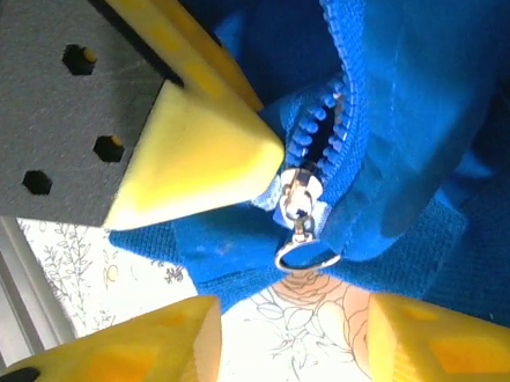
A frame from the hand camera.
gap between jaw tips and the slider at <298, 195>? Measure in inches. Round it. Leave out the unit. 1
